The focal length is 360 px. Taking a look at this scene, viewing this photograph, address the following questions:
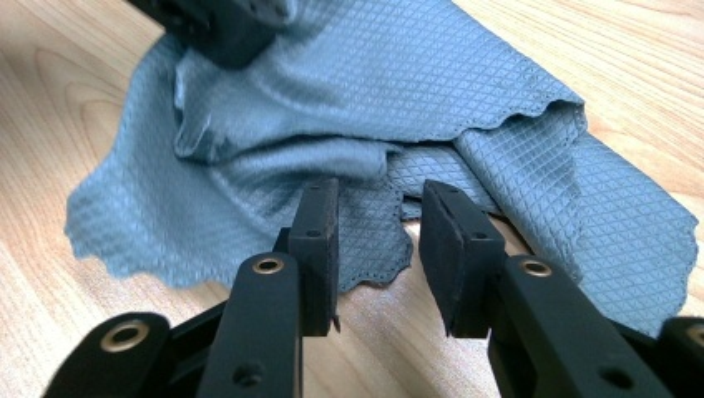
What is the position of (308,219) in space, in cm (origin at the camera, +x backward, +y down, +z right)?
(-6.9, 0.4, -0.8)

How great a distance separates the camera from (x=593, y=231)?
0.10m

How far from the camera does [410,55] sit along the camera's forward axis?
11.1cm

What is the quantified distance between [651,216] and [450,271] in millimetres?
79

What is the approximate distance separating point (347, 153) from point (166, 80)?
55 millimetres

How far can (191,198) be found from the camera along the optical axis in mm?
97

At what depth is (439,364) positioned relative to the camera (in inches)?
3.72

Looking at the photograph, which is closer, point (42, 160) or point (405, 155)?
point (405, 155)

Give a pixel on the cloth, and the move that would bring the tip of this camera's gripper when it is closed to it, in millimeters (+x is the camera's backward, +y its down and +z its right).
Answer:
(374, 92), offset (4, -39, -2)

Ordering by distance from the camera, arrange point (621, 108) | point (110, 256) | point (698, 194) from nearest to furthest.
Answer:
point (110, 256) < point (698, 194) < point (621, 108)

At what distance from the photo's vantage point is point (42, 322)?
100 mm

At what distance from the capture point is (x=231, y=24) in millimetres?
95

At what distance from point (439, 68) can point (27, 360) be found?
0.456 feet

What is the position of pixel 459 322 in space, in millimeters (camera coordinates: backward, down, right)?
(-67, 23, 20)

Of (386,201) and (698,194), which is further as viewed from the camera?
(698,194)

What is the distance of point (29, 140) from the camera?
13.2cm

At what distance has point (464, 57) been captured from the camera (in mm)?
109

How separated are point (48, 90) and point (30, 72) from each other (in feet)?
0.05
